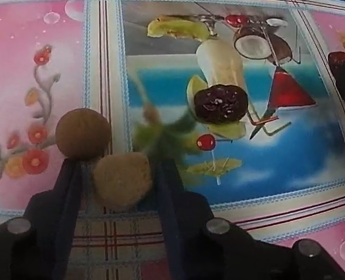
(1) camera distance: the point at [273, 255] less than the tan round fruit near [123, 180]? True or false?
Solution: true
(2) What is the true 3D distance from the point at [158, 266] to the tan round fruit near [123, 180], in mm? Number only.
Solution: 39
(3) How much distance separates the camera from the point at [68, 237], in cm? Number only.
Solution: 8.8
